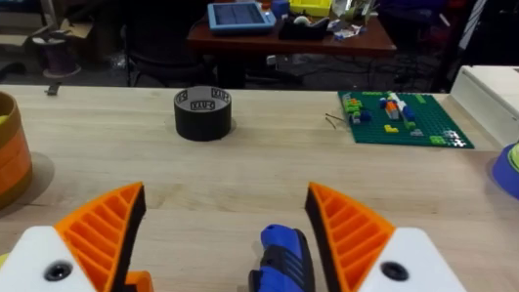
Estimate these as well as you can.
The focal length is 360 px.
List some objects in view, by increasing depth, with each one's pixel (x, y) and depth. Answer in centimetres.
- black tape roll: [202, 113], 49.2 cm
- green lego baseplate: [432, 127], 54.0 cm
- blue tablet: [226, 19], 127.2 cm
- black office chair: [154, 33], 181.0 cm

